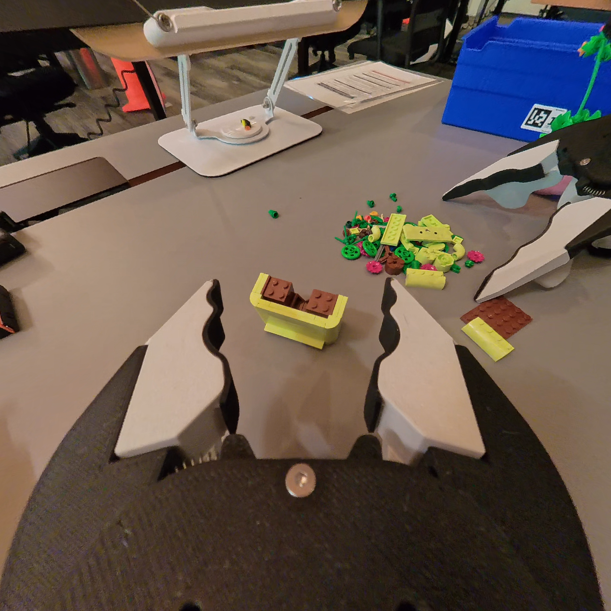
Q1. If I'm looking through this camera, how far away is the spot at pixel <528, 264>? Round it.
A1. It's 8 inches away.

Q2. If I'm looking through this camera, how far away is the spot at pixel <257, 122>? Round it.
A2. It's 16 inches away.

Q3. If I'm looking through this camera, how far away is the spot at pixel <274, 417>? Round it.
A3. It's 7 inches away.

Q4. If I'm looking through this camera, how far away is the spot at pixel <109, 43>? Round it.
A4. It's 9 inches away.

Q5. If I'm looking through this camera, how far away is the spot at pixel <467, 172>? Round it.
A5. It's 14 inches away.

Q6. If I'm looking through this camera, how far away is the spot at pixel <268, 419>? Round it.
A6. It's 7 inches away.

